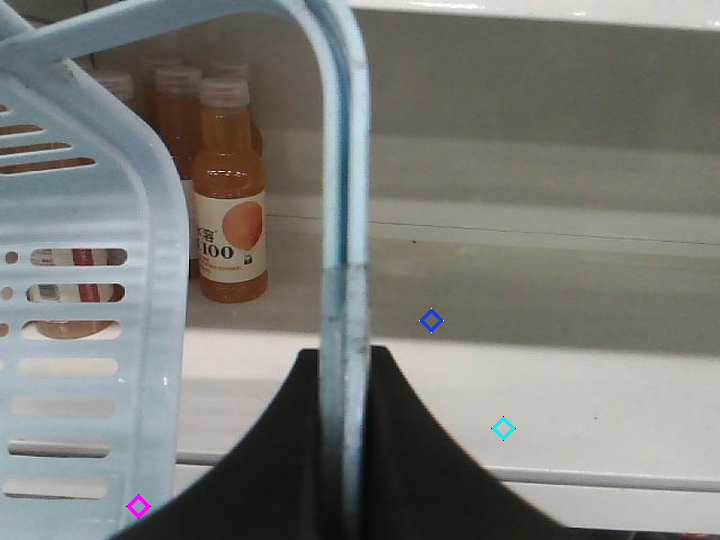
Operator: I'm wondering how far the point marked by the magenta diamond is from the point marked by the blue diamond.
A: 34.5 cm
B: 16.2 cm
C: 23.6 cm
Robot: A: 34.5 cm
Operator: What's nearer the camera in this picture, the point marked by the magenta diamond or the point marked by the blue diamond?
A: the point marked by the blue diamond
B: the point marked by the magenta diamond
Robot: B: the point marked by the magenta diamond
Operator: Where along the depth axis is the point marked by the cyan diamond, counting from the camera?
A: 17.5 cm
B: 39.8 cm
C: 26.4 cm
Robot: B: 39.8 cm
